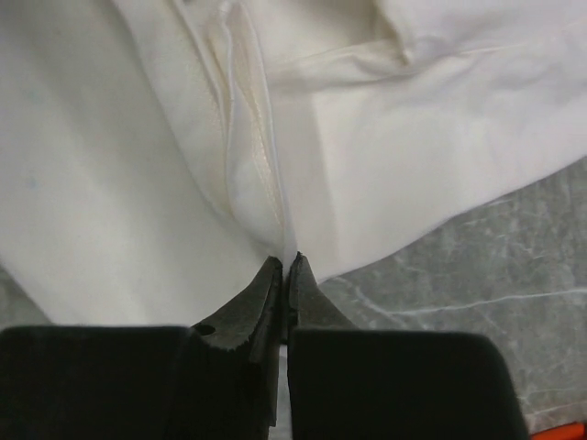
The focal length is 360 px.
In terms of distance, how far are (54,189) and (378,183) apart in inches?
6.78

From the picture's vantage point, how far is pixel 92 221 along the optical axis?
18.9 centimetres

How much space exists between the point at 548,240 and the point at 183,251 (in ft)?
0.804

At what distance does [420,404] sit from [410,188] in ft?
0.636

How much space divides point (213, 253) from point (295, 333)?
0.575 ft

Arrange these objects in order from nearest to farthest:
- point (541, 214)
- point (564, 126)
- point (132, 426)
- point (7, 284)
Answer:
point (132, 426) → point (7, 284) → point (564, 126) → point (541, 214)

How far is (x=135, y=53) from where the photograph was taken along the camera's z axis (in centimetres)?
16.5

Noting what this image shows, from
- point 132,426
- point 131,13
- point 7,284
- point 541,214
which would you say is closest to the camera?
point 132,426

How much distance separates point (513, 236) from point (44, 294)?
290mm

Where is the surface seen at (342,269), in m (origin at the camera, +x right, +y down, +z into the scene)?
(0.025, 0.031, 0.219)

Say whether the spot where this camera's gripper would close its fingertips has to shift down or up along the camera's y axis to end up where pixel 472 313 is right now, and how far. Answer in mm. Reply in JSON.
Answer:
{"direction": "down", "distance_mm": 50}

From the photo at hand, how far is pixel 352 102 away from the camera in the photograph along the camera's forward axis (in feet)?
0.631

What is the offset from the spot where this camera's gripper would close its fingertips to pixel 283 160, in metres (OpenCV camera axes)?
(-0.004, -0.049, 0.045)

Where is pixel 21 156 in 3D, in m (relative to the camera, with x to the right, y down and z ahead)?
(-0.135, -0.030, 0.172)

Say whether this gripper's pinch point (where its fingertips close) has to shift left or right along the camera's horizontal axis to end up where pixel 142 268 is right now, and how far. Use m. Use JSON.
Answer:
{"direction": "left", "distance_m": 0.083}

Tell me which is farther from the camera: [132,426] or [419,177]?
[419,177]

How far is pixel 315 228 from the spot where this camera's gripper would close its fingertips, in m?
0.061

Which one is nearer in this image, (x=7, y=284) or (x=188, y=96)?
(x=188, y=96)

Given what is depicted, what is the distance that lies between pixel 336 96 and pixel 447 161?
3.01 inches

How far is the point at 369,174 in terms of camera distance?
0.207 metres

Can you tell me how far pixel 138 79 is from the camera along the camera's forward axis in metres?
0.170

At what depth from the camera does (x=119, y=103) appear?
0.573 feet

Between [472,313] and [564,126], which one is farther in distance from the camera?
[472,313]

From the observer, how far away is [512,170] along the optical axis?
0.217 meters

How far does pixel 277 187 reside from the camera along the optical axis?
0.163 m

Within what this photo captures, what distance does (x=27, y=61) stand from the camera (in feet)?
0.533

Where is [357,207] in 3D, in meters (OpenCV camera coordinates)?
(0.033, -0.006, 0.211)
